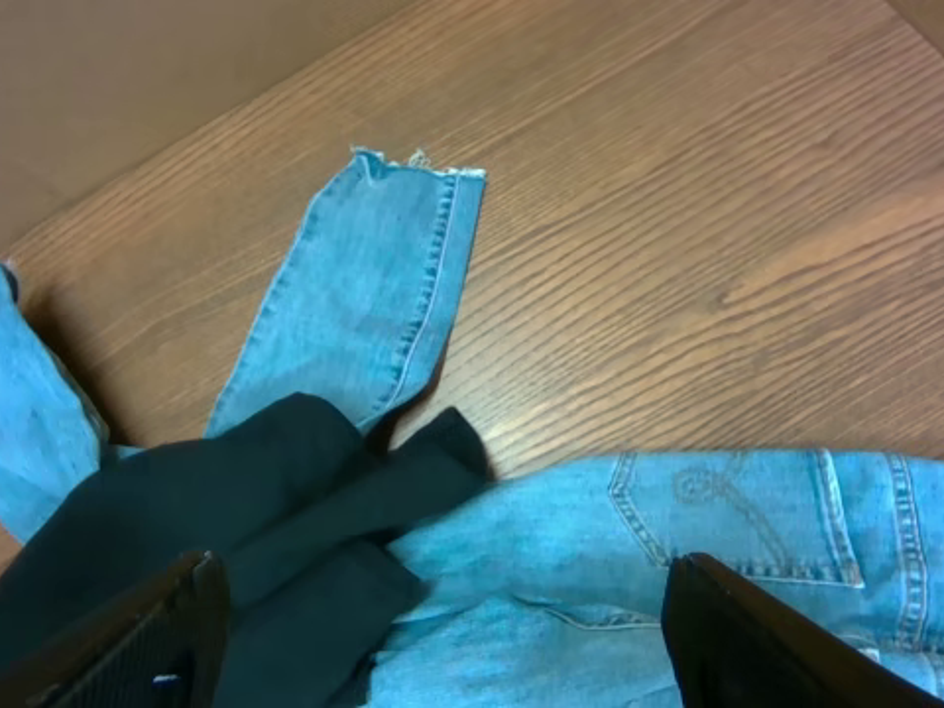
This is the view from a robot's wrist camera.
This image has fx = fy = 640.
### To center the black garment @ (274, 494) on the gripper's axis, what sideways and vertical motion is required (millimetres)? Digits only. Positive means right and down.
-111, 183

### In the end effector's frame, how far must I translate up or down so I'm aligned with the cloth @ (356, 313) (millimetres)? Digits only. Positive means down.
112

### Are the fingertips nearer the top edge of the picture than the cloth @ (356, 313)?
no

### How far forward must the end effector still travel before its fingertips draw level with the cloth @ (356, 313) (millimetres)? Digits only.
401

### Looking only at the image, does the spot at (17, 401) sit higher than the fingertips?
yes

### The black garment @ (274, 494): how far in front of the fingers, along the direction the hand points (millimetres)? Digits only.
263

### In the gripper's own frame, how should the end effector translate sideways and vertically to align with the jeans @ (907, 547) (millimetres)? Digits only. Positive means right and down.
279, 197

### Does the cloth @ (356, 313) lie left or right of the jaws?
left

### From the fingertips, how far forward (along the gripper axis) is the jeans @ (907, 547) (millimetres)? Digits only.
230

